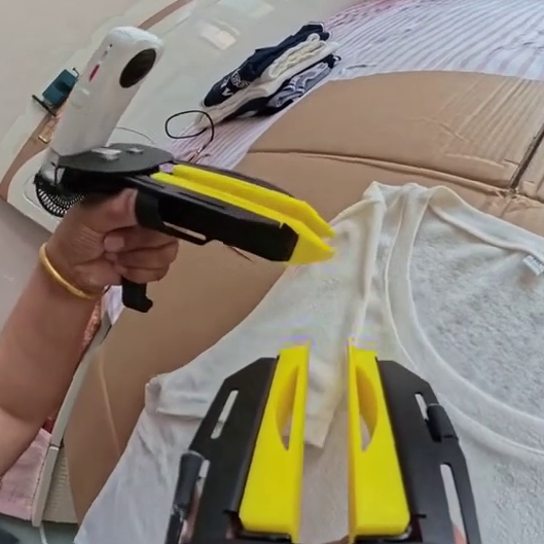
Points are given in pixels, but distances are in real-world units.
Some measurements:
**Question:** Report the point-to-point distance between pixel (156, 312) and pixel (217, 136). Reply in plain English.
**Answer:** 70.2 centimetres or so.

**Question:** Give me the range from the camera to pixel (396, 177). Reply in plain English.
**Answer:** The depth is 34.3 centimetres.

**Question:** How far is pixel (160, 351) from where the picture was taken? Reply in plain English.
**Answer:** 44.5 centimetres or so.

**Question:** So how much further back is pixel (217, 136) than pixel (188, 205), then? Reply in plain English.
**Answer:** About 82.8 centimetres.

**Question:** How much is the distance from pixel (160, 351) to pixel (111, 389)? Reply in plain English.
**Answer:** Best guess: 18.2 centimetres.

